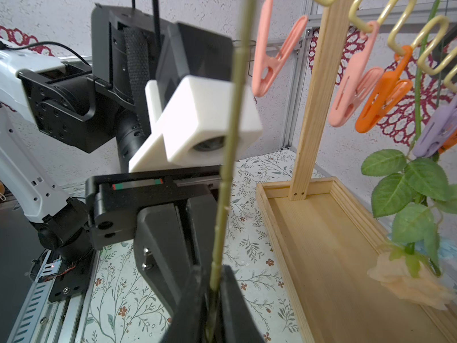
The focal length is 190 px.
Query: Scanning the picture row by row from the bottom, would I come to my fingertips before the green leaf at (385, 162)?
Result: Yes.
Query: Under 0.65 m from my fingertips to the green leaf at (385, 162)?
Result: Yes.
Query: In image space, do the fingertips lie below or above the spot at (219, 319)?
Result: Above.
